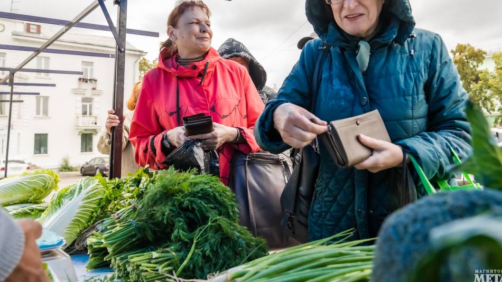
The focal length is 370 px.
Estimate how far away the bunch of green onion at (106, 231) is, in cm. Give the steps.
Opposite edges: (135, 206), (86, 268)
True size ≈ 38.5 cm
Size in pixels = √((135 − 86)² + (268 − 206)²) = 79 px
Depth = focal length × true size / size in pixels = 370 × 38.5 / 79 = 180.3 cm
